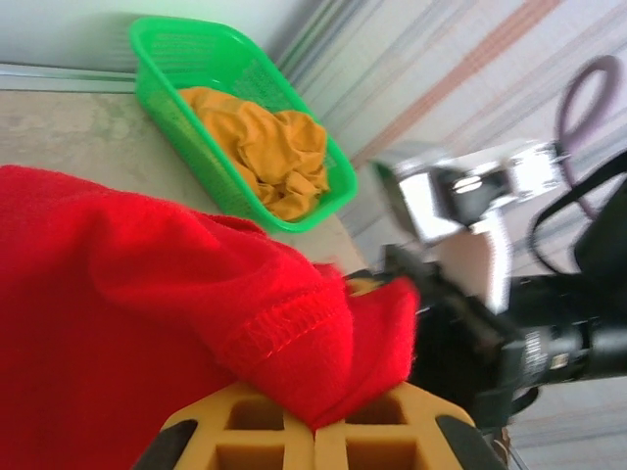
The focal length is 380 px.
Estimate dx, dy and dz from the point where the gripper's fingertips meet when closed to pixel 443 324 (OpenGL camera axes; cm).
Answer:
(5.8, -0.6, -7.4)

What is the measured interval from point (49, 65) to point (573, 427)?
1.05m

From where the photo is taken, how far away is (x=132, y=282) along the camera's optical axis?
92 mm

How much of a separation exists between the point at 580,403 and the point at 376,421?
785 millimetres

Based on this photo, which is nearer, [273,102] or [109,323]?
[109,323]

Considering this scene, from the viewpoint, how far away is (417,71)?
0.67 meters

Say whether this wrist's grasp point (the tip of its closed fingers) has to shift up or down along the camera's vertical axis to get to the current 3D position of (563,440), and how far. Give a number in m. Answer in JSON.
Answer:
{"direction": "down", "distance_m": 0.343}

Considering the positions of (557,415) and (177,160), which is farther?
(557,415)

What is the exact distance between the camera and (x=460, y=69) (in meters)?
0.63

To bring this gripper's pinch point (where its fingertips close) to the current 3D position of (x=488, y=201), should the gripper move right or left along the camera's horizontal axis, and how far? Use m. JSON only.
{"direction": "right", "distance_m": 0.070}

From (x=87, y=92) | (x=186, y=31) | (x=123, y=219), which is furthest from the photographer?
(x=186, y=31)

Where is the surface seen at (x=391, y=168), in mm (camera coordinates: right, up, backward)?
(34, 26, -157)

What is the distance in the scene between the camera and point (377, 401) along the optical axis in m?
0.07

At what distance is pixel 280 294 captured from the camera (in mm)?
74

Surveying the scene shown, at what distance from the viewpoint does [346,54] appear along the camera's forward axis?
0.74m

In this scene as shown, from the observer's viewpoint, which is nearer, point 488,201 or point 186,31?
point 488,201

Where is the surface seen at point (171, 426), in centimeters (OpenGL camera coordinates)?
(-2.3, -3.2, -6.2)

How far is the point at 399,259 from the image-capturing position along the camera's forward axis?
0.688 ft

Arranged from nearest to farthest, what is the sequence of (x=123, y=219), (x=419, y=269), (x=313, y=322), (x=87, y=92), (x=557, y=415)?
(x=313, y=322) → (x=123, y=219) → (x=419, y=269) → (x=87, y=92) → (x=557, y=415)

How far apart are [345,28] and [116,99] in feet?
1.44

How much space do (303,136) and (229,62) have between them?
0.665 feet

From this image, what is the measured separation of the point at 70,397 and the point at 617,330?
8.90 inches

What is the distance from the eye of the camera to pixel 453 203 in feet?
0.49

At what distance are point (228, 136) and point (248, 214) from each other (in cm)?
14.4

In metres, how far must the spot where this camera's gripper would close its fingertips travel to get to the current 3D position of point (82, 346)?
0.06

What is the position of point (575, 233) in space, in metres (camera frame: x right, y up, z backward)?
(0.422, -0.002, -0.599)

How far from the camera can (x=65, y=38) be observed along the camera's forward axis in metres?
0.54
